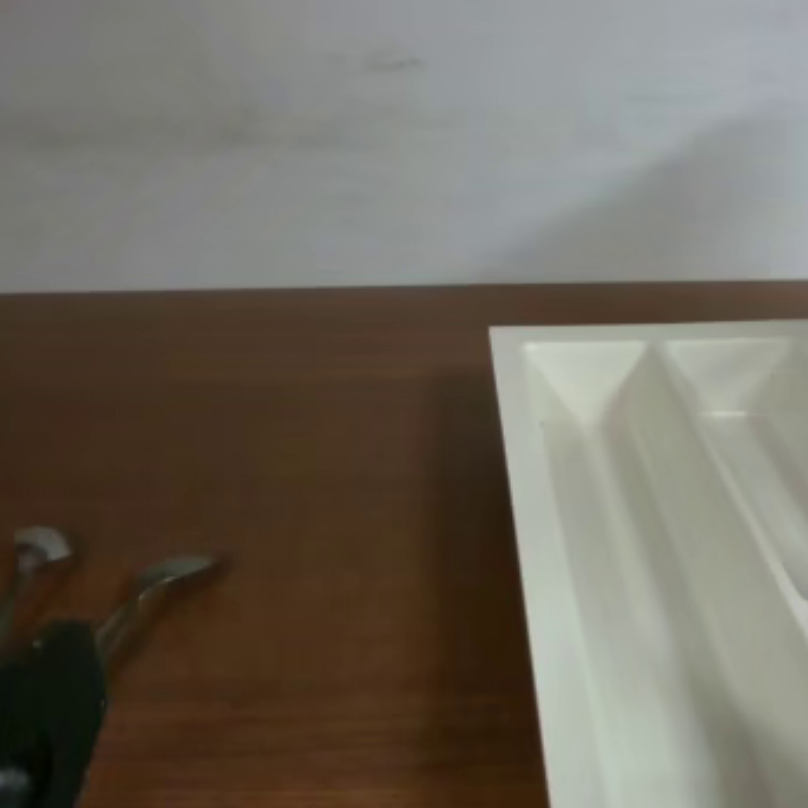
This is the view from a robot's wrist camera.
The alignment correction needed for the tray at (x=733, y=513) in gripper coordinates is 0.107 m to the right and 0.111 m down.
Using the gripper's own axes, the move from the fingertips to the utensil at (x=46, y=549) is 0.195 m to the left, 0.150 m down and 0.211 m forward.
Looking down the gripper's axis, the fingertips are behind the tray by 0.184 m.
